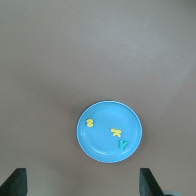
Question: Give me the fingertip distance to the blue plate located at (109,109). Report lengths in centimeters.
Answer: 43.0

